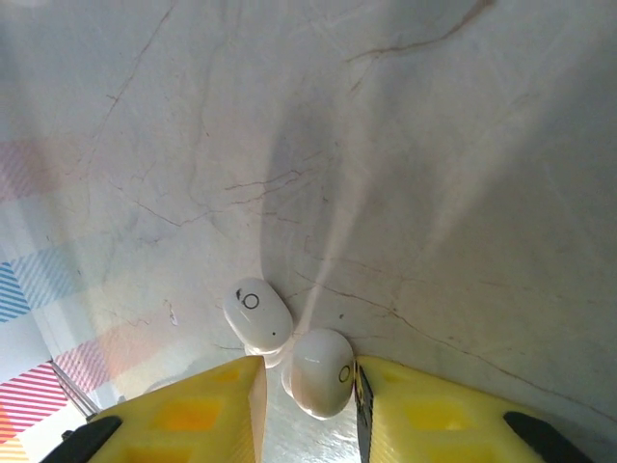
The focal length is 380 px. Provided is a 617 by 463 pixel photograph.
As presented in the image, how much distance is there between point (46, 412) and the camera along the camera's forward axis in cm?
61.5

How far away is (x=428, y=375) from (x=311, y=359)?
0.03m

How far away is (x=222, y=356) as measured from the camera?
0.15 metres

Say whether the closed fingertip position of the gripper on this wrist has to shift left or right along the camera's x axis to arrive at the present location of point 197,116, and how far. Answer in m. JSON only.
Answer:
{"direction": "left", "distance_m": 0.031}

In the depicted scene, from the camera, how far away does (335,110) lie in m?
0.07

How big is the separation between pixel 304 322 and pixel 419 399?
41mm

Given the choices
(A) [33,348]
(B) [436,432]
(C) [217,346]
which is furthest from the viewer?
(A) [33,348]

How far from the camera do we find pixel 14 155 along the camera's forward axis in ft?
0.91

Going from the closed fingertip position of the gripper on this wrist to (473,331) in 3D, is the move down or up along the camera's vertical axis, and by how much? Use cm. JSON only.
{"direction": "up", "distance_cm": 1.7}

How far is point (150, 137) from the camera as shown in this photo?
0.13m

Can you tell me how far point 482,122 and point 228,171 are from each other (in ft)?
0.22

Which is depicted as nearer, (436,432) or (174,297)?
(436,432)

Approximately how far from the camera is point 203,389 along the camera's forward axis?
7.3cm

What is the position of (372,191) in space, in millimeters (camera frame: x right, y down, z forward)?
(13, -8, 74)

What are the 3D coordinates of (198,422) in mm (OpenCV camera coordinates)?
(-20, 36, 70)

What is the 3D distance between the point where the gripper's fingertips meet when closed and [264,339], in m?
0.01

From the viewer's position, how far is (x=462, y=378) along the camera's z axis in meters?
0.07

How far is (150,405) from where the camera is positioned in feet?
0.22

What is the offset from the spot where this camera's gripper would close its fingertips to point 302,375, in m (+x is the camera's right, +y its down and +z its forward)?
(-0.002, -0.001, -0.004)

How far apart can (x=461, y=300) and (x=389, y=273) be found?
15 mm

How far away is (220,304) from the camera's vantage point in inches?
5.28

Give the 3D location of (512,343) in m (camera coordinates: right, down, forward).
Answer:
(0.036, 0.019, 0.065)

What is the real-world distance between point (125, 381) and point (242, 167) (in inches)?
9.83

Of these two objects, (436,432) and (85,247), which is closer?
(436,432)

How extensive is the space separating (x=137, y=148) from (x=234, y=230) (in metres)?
0.06

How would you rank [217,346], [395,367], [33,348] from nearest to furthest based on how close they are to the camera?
[395,367]
[217,346]
[33,348]

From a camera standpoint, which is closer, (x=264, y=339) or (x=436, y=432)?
(x=436, y=432)
